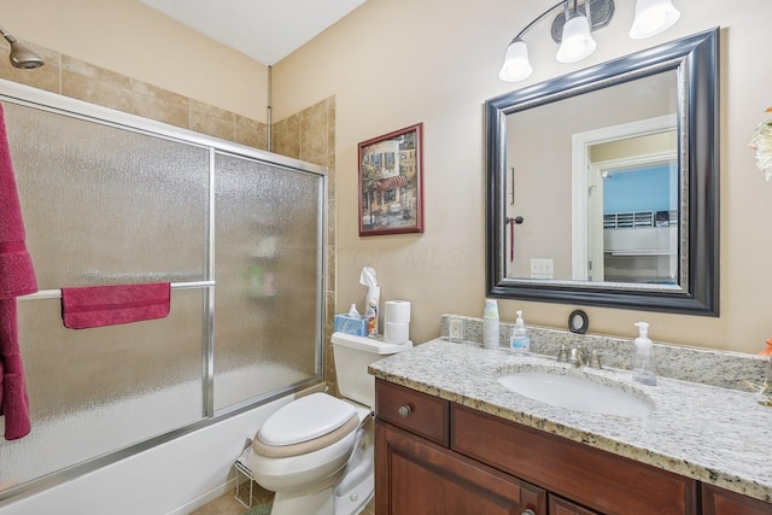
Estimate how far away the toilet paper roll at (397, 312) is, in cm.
151.8
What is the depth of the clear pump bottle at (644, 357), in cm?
93.2
